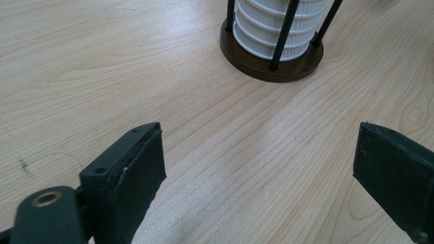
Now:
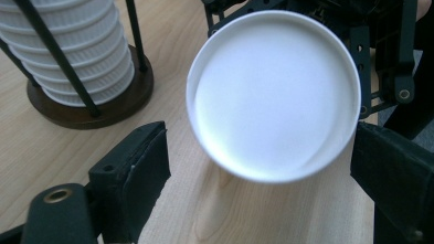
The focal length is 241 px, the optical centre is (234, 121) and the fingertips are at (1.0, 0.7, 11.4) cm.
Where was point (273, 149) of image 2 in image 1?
out of view
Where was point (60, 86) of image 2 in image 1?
[259, 33]
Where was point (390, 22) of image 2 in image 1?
out of view
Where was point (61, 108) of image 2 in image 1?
[245, 54]
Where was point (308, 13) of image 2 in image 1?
out of view
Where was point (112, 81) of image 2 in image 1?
[298, 42]
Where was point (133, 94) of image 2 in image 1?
[304, 62]
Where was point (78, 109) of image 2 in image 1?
[260, 60]
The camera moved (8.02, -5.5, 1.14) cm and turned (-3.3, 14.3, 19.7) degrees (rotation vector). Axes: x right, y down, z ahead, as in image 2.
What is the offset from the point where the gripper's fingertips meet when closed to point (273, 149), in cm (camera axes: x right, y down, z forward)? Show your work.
Match in image 1: out of view, so can't triangulate
Depth: about 11.1 cm
Right of the camera = (x - centre x) * depth / focal length = (273 - 234) * 11.1 / 241 = 1.8 cm
Down from the camera = (y - centre y) * depth / focal length = (149 - 121) * 11.1 / 241 = 1.3 cm
Offset = (right, down, depth) - fingertips = (1.8, 1.3, 11.1) - (1.0, 0.7, 11.4) = (0.8, 0.6, -0.3) cm
If I closed now, would that point be between the fingertips? yes
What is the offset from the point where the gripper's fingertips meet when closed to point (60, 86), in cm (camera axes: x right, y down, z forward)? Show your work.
Match in image 1: (259, 33)
Lens distortion: small
With the camera's turn undone = (259, 33) rotated by (3.3, -14.3, -19.7) degrees = (164, 22)
Disparity in x = 164 - 60 = 104 px
Pixels from centre = 164 - 234 = -70 px
Depth = (focal length * move right - pixels from centre * move ahead) / disparity = (241 * 8.02 - (-70) * 1.14) / 104 = (1932.82 - (-79.8)) / 104 = 2012.62 / 104 = 19.4 cm
Right of the camera: about -14.3 cm
Down from the camera: about -2.8 cm
Offset = (right, down, depth) - fingertips = (-14.3, -2.8, 19.4) - (1.0, 0.7, 11.4) = (-15.3, -3.5, 8.0) cm
If I closed now, would that point be between the fingertips? no
